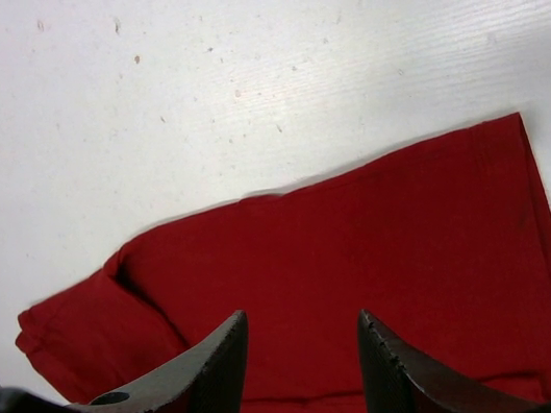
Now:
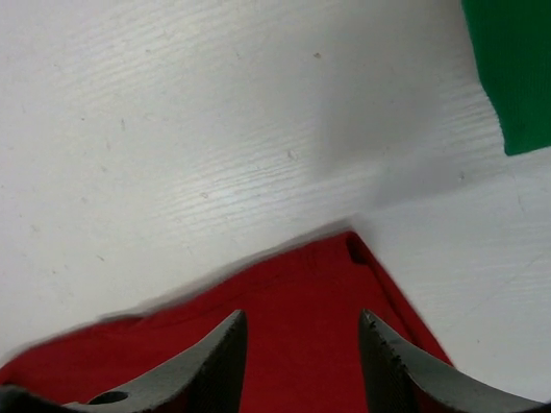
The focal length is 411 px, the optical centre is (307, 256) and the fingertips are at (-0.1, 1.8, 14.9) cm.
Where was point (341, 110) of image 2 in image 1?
out of view
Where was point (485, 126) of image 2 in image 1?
out of view
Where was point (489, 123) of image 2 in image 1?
out of view
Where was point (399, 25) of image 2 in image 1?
out of view
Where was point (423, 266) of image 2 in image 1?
out of view
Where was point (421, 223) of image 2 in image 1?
out of view
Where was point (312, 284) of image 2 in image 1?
[462, 169]
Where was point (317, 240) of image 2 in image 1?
[484, 121]
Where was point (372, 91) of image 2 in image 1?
out of view
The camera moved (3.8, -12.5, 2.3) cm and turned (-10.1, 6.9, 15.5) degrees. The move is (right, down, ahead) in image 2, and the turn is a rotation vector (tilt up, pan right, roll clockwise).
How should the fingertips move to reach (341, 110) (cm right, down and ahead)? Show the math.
Match in image 1: out of view, so can't triangulate
Depth ≈ 15.2 cm
Right of the camera = (x − centre x) × depth / focal length = (341 − 307) × 15.2 / 411 = 1.3 cm
Down from the camera = (y − centre y) × depth / focal length = (110 − 256) × 15.2 / 411 = -5.4 cm
Offset = (right, down, depth) − fingertips = (1.3, -5.4, 15.2) − (-0.1, 1.8, 14.9) = (1.4, -7.2, 0.3) cm
Between the fingers? no
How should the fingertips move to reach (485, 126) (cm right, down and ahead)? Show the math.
Match in image 1: out of view, so can't triangulate
Depth ≈ 14.5 cm
Right of the camera = (x − centre x) × depth / focal length = (485 − 307) × 14.5 / 411 = 6.3 cm
Down from the camera = (y − centre y) × depth / focal length = (126 − 256) × 14.5 / 411 = -4.6 cm
Offset = (right, down, depth) − fingertips = (6.3, -4.6, 14.5) − (-0.1, 1.8, 14.9) = (6.4, -6.4, -0.4) cm
Between the fingers? no
